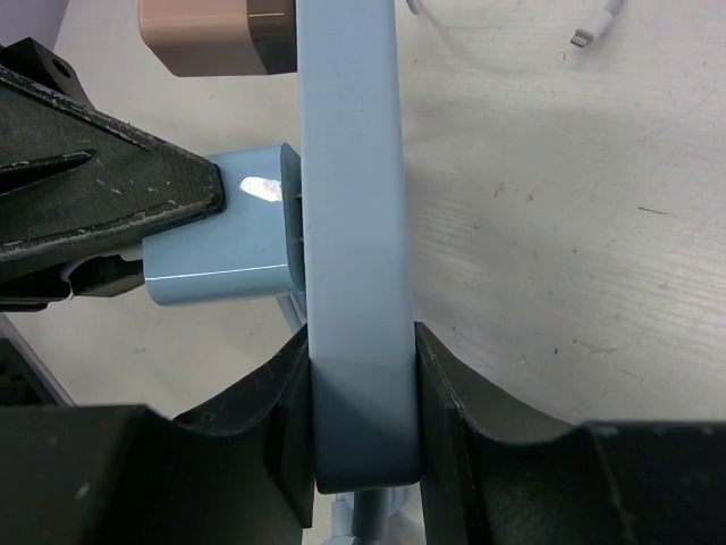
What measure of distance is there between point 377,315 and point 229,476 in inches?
2.43

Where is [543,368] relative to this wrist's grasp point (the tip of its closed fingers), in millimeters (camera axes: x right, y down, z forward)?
(73, 19, 35)

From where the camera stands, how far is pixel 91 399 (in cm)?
38.2

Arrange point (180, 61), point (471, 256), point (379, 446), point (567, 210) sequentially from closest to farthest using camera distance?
point (379, 446) → point (180, 61) → point (567, 210) → point (471, 256)

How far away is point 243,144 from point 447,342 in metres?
0.208

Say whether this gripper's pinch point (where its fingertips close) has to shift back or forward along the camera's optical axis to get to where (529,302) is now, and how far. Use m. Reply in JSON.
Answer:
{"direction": "forward", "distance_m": 0.042}

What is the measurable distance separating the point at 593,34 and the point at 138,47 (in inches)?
16.61

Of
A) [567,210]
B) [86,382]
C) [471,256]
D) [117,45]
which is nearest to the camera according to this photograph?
[567,210]

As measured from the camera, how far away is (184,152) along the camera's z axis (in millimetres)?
114

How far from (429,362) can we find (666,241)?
120mm

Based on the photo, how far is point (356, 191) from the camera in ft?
0.359

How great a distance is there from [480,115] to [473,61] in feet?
0.099

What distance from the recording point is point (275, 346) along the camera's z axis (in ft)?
0.887

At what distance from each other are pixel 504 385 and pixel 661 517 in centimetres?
17.0

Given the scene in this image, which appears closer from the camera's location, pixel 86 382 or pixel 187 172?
pixel 187 172

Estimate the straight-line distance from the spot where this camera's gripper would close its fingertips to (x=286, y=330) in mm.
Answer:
128

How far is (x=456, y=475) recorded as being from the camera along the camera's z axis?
0.229 feet

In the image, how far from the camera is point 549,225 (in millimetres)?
192

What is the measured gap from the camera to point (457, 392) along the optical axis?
0.288 feet

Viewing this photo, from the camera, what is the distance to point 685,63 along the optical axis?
0.566 ft

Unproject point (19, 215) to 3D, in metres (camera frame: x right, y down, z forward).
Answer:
(-0.091, -0.017, 0.113)

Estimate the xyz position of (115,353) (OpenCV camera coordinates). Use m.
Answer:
(-0.215, 0.062, 0.370)

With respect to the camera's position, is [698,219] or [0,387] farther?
[0,387]

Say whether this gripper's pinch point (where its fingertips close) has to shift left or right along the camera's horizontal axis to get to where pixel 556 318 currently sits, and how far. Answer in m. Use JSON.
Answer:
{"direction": "right", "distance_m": 0.078}

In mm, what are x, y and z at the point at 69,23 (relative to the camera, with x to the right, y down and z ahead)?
(-374, -316, 545)

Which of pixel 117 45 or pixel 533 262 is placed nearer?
pixel 533 262

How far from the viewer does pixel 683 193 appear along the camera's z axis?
166 mm
